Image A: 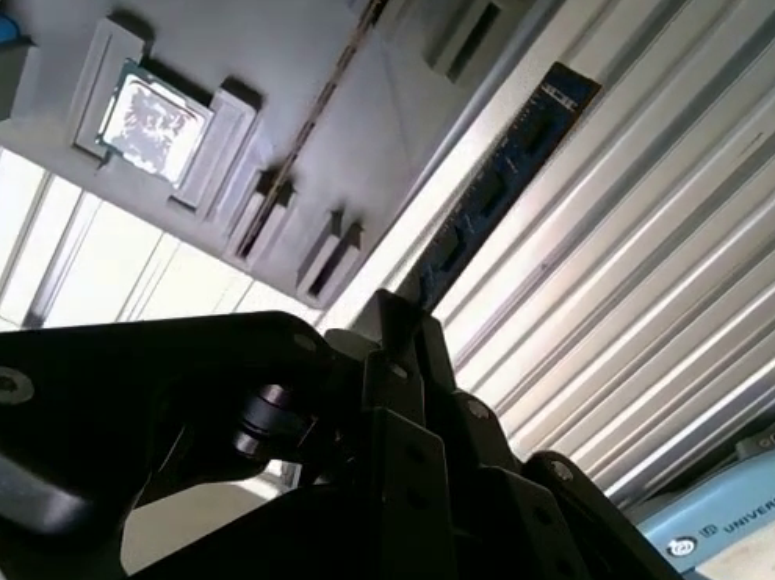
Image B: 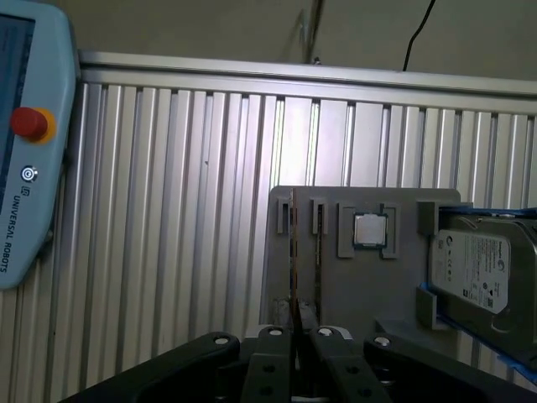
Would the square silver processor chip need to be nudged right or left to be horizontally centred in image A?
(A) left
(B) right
B
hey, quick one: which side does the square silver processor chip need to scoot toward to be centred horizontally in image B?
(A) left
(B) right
A
